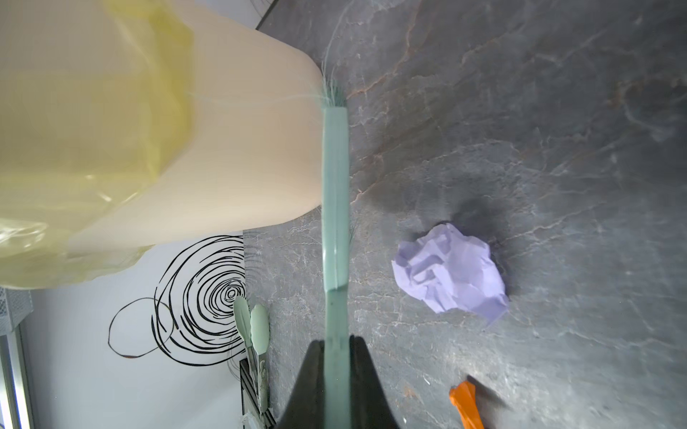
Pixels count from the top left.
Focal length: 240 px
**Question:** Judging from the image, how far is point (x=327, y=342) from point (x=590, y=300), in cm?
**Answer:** approximately 13.6 centimetres

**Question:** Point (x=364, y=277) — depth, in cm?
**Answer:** approximately 25.0 centimetres

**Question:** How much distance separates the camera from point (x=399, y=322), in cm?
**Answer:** approximately 21.6 centimetres

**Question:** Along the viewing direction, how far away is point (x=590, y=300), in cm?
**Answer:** approximately 11.9 centimetres

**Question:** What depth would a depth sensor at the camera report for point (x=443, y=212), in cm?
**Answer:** approximately 17.7 centimetres

